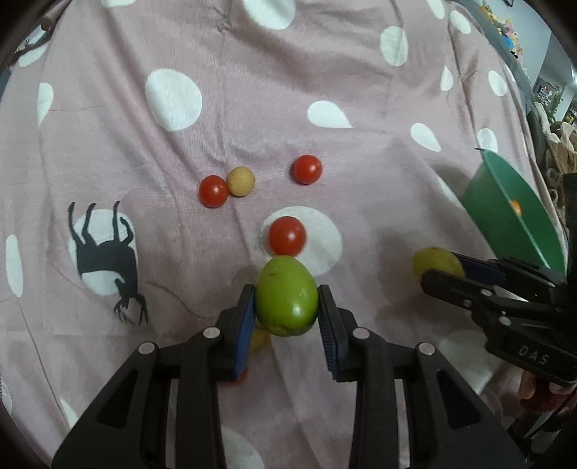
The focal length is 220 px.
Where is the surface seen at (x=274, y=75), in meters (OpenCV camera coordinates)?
(-0.017, -0.191, 0.213)

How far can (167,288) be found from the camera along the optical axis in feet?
0.40

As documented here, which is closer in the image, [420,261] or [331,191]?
[420,261]

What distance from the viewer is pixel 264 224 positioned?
0.622ft

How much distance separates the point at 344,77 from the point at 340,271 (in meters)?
0.25

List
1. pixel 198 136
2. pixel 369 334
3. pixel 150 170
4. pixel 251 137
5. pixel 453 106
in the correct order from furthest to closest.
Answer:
1. pixel 453 106
2. pixel 251 137
3. pixel 198 136
4. pixel 150 170
5. pixel 369 334

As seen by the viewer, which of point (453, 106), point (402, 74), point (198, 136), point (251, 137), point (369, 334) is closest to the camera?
point (369, 334)

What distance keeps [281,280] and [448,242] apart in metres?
0.18

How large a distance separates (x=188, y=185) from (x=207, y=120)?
0.218 ft

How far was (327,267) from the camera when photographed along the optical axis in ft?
0.56

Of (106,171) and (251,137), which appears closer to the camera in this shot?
(106,171)

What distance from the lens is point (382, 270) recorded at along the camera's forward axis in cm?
17.1

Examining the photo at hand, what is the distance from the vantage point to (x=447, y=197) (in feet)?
0.61

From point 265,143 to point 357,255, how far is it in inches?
5.43

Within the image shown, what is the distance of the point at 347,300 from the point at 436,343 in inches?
3.40

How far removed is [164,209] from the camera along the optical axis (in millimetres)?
151

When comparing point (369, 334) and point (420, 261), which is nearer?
point (369, 334)

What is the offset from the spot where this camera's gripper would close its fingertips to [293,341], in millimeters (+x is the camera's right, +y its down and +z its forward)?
(3, 37, 6)

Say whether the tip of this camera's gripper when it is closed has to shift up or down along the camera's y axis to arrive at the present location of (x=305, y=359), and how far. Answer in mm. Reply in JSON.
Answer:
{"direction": "down", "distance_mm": 48}

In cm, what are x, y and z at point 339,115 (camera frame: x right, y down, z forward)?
(7.1, -16.6, 26.8)

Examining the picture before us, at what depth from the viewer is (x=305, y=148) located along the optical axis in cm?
21.9

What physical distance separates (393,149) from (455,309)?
19.1 cm

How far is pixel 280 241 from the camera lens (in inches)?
6.19

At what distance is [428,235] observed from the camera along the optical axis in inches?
7.40

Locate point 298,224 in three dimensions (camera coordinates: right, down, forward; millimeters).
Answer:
(7, -8, 162)

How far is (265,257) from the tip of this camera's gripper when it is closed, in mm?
48

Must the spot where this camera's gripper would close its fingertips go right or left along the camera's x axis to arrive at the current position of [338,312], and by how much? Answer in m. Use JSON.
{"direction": "right", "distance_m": 0.022}
